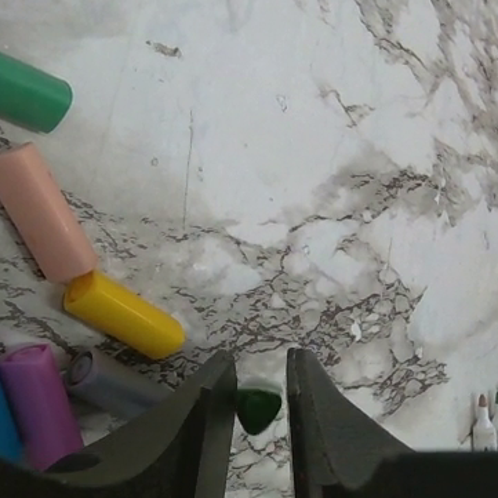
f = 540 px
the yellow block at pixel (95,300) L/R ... Left.
